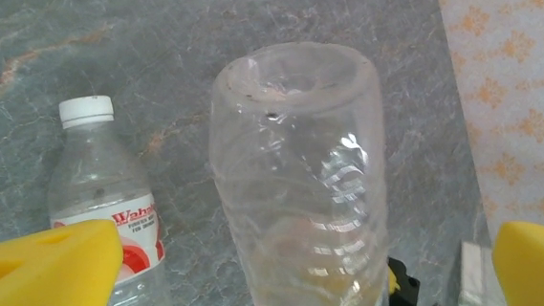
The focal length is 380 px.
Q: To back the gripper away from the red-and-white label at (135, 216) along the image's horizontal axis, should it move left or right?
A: Right.
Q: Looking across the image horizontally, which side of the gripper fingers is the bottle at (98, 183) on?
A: Left.
